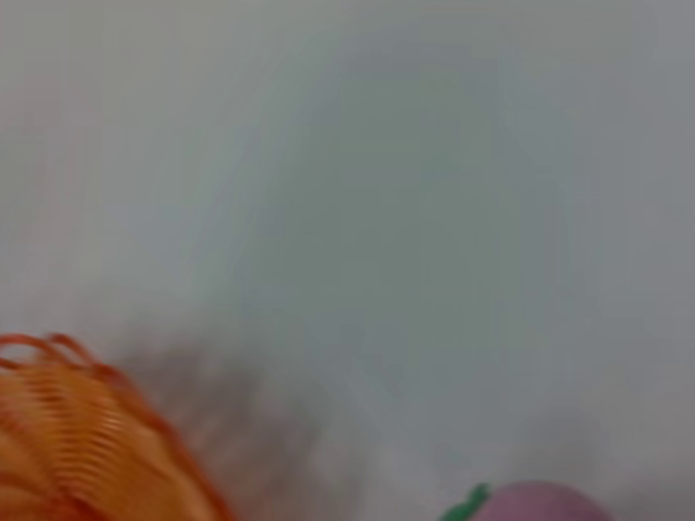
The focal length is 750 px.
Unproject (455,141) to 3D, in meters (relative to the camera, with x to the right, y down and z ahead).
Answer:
(0.042, -0.046, 0.290)

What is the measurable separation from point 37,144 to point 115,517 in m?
0.188

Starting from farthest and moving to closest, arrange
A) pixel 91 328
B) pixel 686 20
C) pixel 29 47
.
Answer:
pixel 29 47
pixel 91 328
pixel 686 20

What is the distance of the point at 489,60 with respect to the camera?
0.297 meters

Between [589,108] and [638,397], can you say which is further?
[589,108]

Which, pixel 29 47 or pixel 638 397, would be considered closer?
pixel 638 397

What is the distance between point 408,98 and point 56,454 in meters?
0.197

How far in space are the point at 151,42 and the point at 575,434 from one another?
0.265 meters

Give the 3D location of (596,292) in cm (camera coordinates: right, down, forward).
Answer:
(8.3, 1.1, 25.1)

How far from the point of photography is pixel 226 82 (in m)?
0.341

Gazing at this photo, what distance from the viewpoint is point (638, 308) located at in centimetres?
24.5

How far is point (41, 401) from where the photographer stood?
0.949 feet

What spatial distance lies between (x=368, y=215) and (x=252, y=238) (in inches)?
1.98

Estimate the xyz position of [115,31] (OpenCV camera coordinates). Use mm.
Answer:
(-115, -114, 378)

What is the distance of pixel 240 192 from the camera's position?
31.7cm

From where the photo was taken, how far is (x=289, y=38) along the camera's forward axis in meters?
0.337

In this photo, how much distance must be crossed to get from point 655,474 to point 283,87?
21.1 cm

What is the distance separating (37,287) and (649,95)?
0.265 m

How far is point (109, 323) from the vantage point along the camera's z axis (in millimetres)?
317

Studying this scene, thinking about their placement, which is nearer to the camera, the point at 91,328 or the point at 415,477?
the point at 415,477

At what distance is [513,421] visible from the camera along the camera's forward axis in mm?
245

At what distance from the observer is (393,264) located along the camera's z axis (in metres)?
0.280

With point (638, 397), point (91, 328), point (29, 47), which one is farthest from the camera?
point (29, 47)
